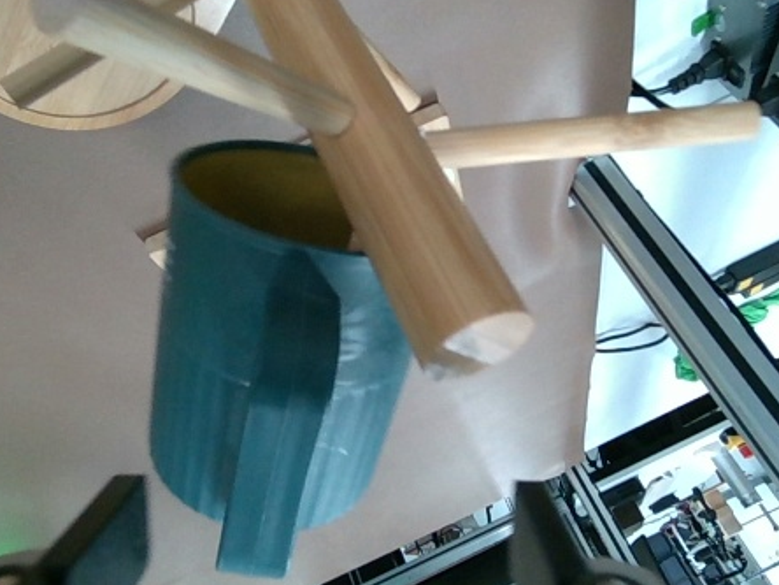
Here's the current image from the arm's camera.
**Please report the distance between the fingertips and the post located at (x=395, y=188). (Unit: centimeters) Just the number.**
8.2

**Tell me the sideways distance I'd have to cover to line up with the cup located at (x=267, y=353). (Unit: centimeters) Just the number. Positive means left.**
1.2

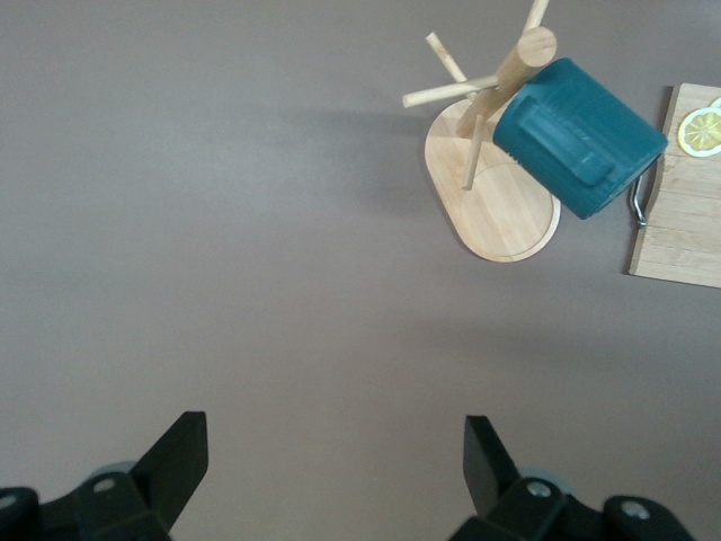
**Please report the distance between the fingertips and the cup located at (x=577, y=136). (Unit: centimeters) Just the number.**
25.1

